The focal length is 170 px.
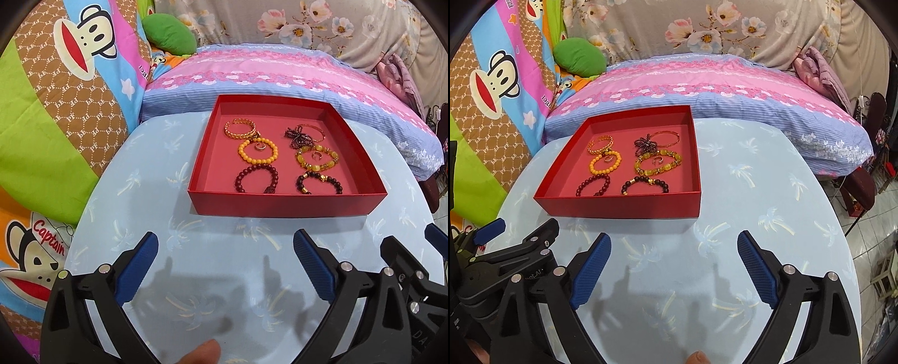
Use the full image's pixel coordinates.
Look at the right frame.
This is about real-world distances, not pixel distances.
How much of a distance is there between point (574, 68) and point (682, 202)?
0.901 meters

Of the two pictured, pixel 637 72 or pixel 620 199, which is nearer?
pixel 620 199

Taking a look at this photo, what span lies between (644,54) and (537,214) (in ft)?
3.691

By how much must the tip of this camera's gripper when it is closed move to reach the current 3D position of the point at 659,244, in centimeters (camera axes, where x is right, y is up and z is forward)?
(-1.9, -3.0, 6.6)

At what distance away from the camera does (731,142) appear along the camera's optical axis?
31.4 cm

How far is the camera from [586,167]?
0.984 feet

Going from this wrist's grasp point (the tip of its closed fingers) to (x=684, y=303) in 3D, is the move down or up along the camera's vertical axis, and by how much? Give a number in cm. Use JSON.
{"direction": "down", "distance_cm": 8.1}

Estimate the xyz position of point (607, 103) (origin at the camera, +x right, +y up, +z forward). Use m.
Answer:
(-0.192, 0.242, 0.425)

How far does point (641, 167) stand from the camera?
285mm

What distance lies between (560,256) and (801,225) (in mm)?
334

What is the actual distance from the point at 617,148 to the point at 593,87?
480 millimetres

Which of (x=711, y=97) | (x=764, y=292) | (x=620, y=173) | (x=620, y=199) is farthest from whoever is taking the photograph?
(x=711, y=97)

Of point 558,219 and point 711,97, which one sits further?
point 711,97

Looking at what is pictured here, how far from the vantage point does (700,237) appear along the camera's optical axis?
197mm

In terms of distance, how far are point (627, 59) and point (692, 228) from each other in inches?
47.00

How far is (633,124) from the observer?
36.4cm

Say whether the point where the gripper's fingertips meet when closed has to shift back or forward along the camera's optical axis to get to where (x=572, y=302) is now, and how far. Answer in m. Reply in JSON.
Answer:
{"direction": "back", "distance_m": 0.080}

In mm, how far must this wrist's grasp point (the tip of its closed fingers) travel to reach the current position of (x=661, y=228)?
83

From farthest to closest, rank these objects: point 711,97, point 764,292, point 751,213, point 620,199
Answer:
point 711,97 > point 751,213 > point 620,199 > point 764,292

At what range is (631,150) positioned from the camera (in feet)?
1.047

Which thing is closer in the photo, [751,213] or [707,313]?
[707,313]

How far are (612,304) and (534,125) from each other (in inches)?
20.62

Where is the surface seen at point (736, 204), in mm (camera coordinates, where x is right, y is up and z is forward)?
(83, -22, 222)

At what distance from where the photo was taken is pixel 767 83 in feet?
1.811

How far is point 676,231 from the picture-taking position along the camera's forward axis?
20.5 cm

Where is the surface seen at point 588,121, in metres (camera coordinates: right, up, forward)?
(-0.202, 0.156, 0.345)

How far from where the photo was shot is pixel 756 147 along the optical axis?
0.301 metres
